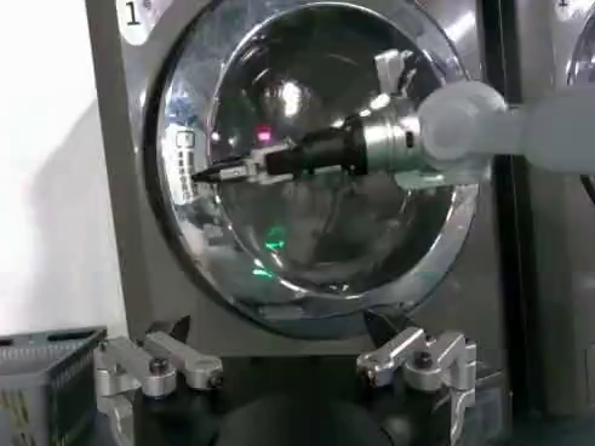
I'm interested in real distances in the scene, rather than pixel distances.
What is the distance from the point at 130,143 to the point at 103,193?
0.725 metres

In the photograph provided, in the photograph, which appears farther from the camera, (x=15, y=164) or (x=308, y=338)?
(x=15, y=164)

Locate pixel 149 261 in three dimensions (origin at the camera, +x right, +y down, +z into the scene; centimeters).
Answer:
(-20.6, 5.3, 54.0)

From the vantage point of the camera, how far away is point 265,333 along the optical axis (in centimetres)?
59.1

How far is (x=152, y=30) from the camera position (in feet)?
1.796

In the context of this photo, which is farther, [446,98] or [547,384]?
[547,384]

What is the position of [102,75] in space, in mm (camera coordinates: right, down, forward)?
(-278, -210, 547)

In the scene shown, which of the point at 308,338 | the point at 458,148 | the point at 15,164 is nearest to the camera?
the point at 458,148

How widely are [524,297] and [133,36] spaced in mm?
782

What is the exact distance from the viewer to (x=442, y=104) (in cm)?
43.2

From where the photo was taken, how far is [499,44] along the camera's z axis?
2.466 ft

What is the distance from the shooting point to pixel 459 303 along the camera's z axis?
2.401 feet

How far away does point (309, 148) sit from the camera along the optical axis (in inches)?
17.89

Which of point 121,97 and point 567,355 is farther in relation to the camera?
point 567,355

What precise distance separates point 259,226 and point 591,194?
0.588 metres

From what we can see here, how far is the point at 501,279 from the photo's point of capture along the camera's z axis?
0.763 metres

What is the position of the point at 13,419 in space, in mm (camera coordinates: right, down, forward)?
(-528, 367, 690)

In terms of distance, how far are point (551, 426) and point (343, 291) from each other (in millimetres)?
502

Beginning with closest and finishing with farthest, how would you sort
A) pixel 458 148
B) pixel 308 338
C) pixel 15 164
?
1. pixel 458 148
2. pixel 308 338
3. pixel 15 164

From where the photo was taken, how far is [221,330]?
1.869 feet

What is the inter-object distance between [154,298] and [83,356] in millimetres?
399

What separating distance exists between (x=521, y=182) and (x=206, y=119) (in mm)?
558

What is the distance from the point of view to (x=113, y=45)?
53.8 cm
